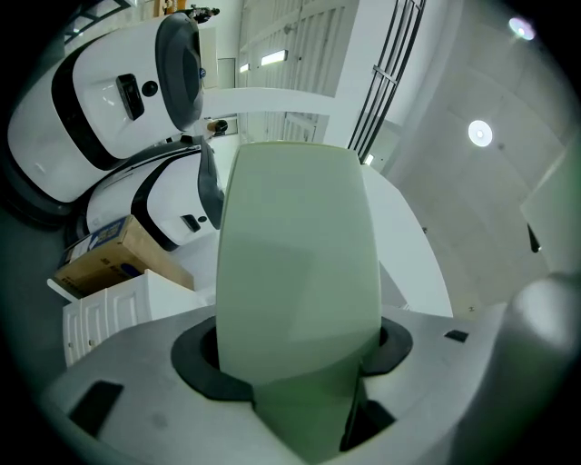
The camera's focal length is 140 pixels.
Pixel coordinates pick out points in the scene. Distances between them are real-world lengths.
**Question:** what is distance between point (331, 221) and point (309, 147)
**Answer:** 5.7 cm

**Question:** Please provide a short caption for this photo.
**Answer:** Wide-angle indoor view with white machines and a cardboard box

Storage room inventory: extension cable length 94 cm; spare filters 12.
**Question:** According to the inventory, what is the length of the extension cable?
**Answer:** 94 cm

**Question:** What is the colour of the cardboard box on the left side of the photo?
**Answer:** The cardboard box is brown.

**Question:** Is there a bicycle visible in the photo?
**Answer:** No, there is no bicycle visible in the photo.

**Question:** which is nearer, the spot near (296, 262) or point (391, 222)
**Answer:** the spot near (296, 262)

